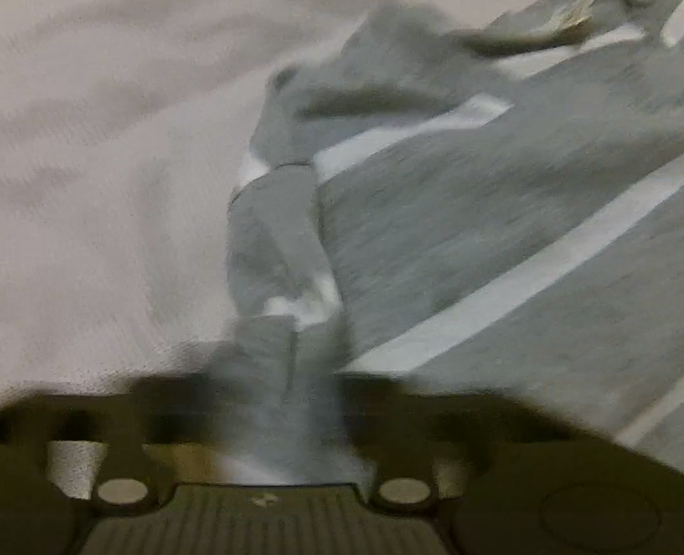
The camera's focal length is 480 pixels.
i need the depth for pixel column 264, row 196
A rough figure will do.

7 in, roughly.

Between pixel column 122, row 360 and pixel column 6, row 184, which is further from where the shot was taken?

I think pixel column 6, row 184.

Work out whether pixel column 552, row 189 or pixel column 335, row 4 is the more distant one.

Probably pixel column 335, row 4.

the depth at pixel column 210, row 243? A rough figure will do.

Approximately 7 in.

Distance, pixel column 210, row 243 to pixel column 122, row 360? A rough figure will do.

The distance is about 2 in.

